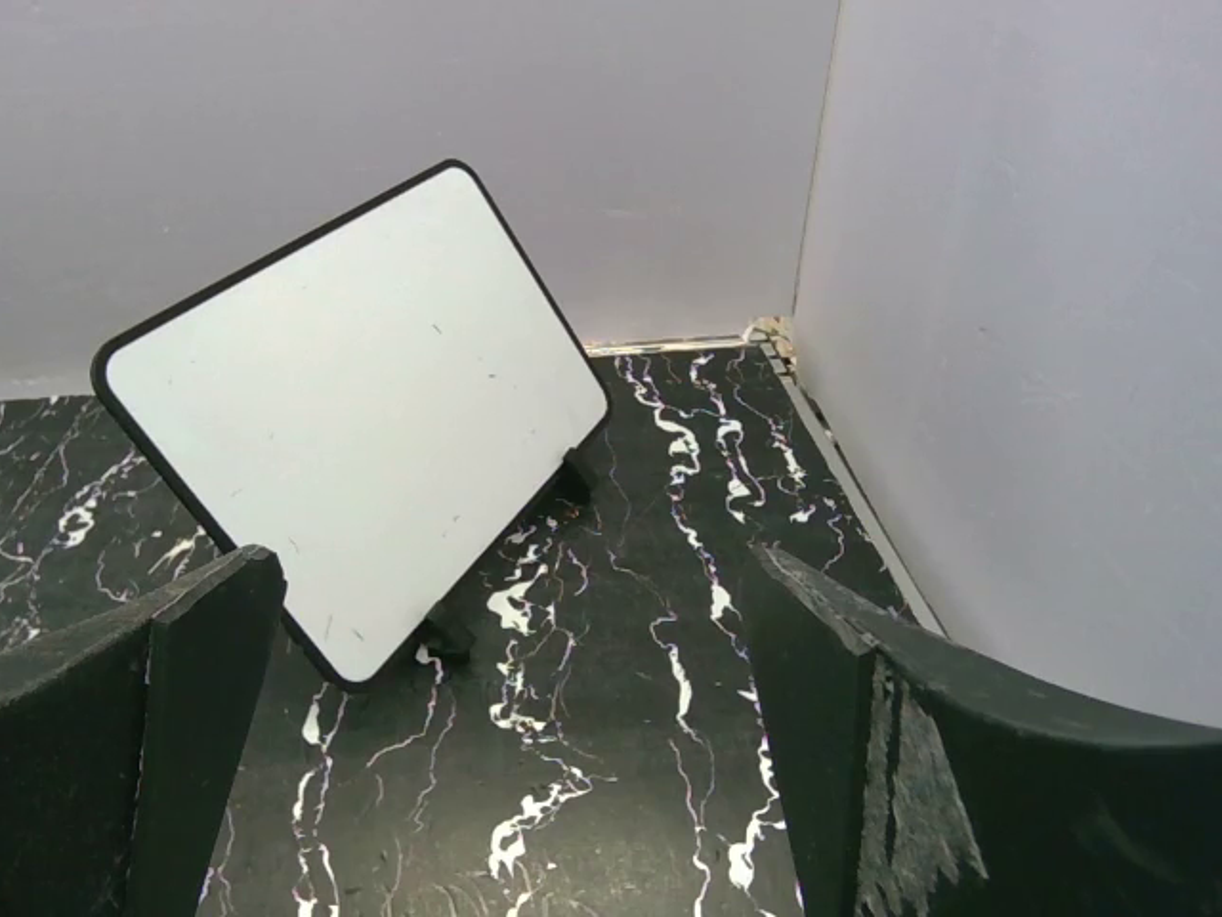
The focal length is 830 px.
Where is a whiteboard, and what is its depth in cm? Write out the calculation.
Location: (359, 400)
Opposite edges: (264, 258), (492, 541)
Span in the image = sqrt((492 - 264)**2 + (541 - 258)**2) = 363 px
Real span ~ 20.5 cm
Depth = focal length * real span / span in the image = 830 * 20.5 / 363 = 46.9 cm
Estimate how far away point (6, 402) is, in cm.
70.3
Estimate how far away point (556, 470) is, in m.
0.559
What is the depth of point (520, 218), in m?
0.690
